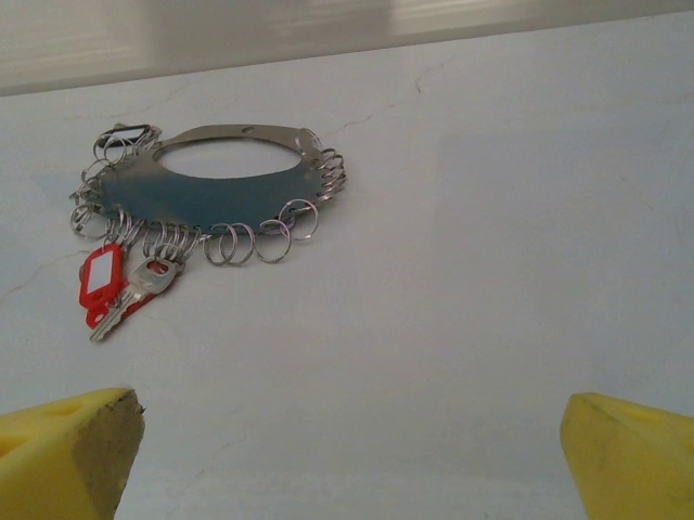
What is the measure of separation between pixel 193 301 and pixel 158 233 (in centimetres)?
6.4

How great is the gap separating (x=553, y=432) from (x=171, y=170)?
10.96 inches

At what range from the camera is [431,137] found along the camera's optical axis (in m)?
0.280

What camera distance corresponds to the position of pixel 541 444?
15.0 centimetres

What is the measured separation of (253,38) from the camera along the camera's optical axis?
0.414 metres

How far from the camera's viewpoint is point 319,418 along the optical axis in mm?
168

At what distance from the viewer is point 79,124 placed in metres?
0.373

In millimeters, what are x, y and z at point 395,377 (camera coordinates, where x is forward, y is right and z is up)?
(175, 21, -48)

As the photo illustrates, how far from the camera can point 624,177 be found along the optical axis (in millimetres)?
230

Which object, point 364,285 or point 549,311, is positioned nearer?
point 549,311

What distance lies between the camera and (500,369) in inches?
6.70

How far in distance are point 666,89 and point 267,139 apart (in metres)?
0.268

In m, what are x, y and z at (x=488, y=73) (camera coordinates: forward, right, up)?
(0.322, 0.109, 0.143)

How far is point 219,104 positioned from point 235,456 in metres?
0.289

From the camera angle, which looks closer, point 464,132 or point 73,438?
point 73,438

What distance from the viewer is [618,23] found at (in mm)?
344

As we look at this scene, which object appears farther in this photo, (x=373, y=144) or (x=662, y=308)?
(x=373, y=144)
